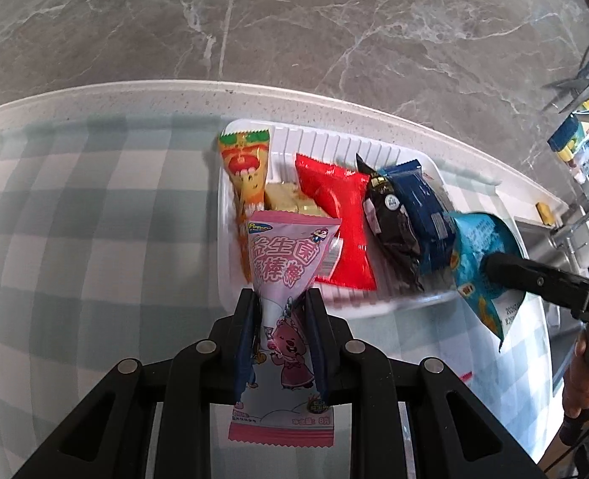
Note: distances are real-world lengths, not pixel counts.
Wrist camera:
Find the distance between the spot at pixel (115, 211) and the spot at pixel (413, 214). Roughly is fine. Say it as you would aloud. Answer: twenty-seven centimetres
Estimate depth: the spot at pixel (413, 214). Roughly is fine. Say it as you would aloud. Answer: twenty-three centimetres
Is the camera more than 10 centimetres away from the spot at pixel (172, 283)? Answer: yes
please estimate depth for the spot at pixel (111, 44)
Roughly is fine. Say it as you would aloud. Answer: fifteen centimetres
